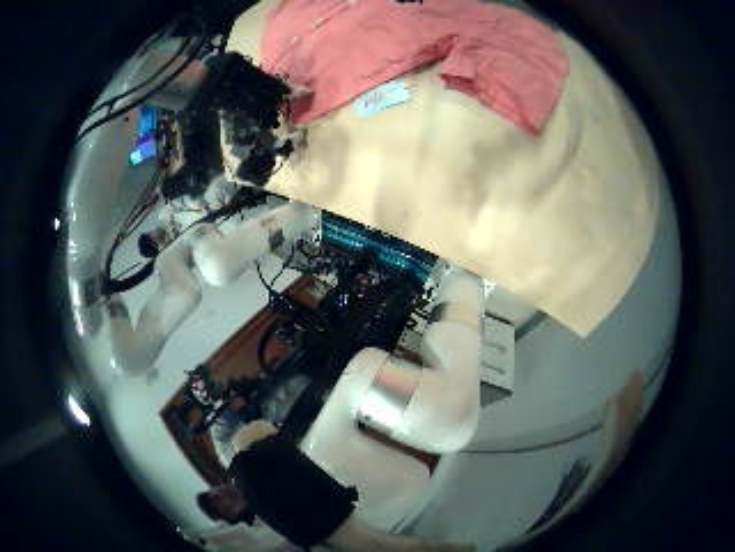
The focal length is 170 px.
depth check: pixel (492, 307) beyond pixel (494, 139)?
=> yes
please estimate depth for pixel (444, 323)
Measure in meters. Digits only.
=> 0.230
Looking at this photo, what's the depth of pixel (240, 362) in meters? Digits only.
=> 1.144
How far does the camera sit from pixel (414, 274) in meters? Digits only.
=> 0.423
What's the as-the-crow-flies distance from pixel (290, 336) to pixel (233, 323) in meters? Digits only.
=> 1.559
Pixel (290, 336) — depth in meters? Digits only.
=> 0.271
How far back from the lens is pixel (233, 323) in meters? Digits only.
=> 1.341
